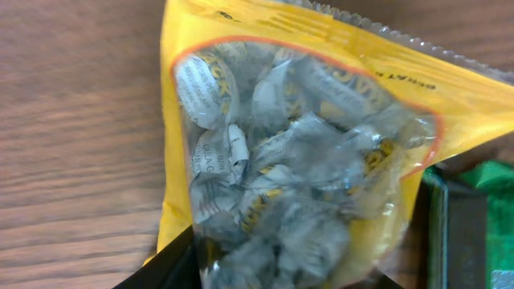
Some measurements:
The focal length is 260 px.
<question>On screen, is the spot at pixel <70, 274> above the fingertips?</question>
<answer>no</answer>
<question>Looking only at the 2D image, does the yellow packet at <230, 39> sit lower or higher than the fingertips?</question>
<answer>higher</answer>
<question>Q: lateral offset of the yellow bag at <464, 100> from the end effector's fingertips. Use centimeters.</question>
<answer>right by 8.2 cm</answer>
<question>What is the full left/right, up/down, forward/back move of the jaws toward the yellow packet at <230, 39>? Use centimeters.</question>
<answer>left by 0.9 cm, then up by 6.5 cm, then forward by 3.1 cm</answer>
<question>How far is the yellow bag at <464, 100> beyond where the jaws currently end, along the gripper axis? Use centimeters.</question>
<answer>2.9 cm</answer>
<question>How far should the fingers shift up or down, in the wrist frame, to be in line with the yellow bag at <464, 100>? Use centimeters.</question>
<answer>up by 4.3 cm</answer>
